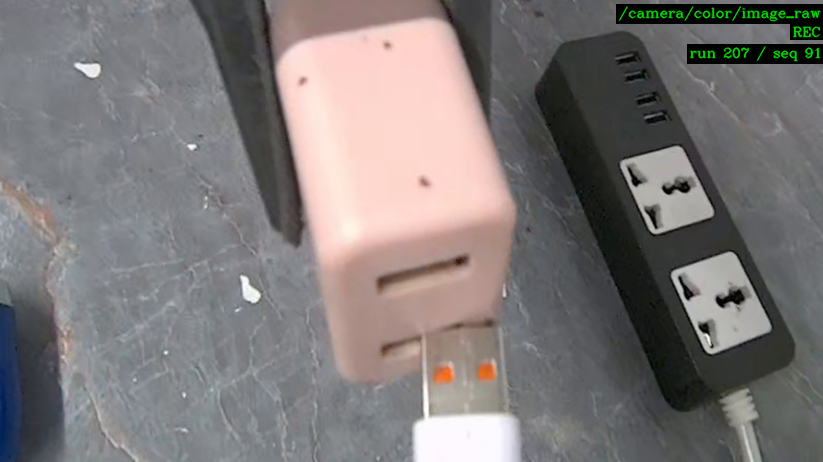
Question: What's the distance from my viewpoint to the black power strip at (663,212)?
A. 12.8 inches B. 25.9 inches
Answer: A

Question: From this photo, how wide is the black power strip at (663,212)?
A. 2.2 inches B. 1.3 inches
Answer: A

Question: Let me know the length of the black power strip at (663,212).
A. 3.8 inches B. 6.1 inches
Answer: B

